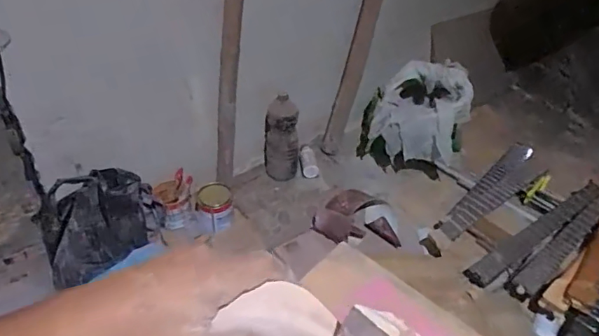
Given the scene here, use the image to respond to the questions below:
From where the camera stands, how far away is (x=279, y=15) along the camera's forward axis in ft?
4.68

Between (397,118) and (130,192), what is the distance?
80.2 cm

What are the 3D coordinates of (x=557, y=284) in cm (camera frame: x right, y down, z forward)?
(63.2, 28.4, 124.0)

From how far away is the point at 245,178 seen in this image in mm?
1645

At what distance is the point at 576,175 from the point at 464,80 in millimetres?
691

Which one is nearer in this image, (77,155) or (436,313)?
(436,313)

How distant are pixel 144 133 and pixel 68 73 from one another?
0.827ft

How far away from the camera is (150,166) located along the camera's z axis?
1.38m

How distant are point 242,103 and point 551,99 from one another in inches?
47.01

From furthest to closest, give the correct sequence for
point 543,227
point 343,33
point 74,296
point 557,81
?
1. point 557,81
2. point 343,33
3. point 543,227
4. point 74,296

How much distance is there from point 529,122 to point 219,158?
123.7 cm

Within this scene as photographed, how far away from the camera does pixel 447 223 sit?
1.41 metres

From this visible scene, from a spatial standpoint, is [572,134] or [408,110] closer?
[408,110]

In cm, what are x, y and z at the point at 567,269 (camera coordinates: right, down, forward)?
(67.1, 25.1, 126.6)

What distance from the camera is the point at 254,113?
155.3cm

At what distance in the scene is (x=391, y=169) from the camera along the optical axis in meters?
1.66

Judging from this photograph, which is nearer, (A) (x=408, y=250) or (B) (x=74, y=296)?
(B) (x=74, y=296)

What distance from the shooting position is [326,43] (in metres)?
1.55

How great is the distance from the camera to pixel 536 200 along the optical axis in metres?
1.52

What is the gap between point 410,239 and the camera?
4.639 ft

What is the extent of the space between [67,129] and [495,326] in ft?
3.94

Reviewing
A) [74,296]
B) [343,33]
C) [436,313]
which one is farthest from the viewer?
[343,33]

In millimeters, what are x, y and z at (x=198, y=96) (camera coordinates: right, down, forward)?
(-286, -204, 1357)
